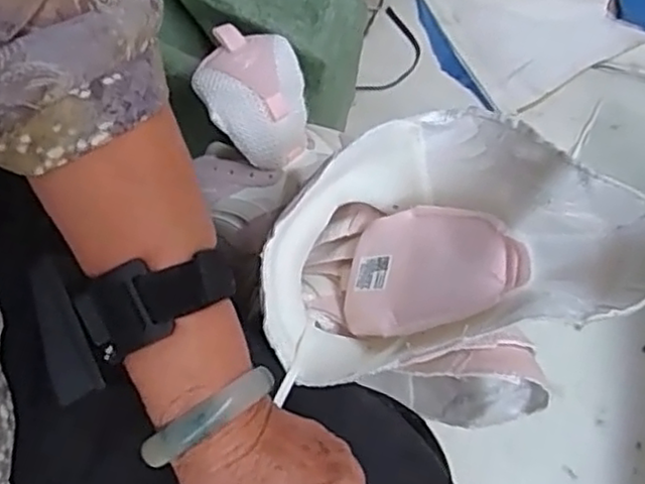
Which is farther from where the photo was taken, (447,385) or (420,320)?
(447,385)

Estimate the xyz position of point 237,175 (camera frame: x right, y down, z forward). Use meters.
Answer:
(-0.067, -0.052, 0.550)

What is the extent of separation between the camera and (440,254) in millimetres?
428

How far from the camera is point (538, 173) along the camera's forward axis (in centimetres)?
38.3

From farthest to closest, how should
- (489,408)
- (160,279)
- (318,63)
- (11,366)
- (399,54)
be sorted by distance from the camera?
1. (399,54)
2. (318,63)
3. (489,408)
4. (11,366)
5. (160,279)

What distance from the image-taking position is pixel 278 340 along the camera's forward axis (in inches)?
15.72

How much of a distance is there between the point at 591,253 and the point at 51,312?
278mm

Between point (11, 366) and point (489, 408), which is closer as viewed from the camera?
point (11, 366)

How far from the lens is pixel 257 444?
29.7 cm

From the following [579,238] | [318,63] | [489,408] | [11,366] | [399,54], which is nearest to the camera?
[11,366]

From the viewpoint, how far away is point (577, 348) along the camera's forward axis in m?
0.842

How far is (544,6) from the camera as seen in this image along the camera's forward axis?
105.9 centimetres

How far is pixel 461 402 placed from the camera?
529 millimetres

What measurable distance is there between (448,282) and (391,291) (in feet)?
0.131

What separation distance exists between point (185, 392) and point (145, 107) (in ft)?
0.397

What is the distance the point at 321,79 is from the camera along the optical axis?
25.61 inches

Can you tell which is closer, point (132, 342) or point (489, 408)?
point (132, 342)

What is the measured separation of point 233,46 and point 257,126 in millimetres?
62

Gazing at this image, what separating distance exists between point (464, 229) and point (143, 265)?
0.210m

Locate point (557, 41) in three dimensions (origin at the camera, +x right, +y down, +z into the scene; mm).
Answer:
(336, -286, 1027)

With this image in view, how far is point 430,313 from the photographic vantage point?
411mm

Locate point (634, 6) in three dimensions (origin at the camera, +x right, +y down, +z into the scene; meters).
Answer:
(0.466, -0.352, 1.081)

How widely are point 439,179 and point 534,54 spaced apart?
0.636m
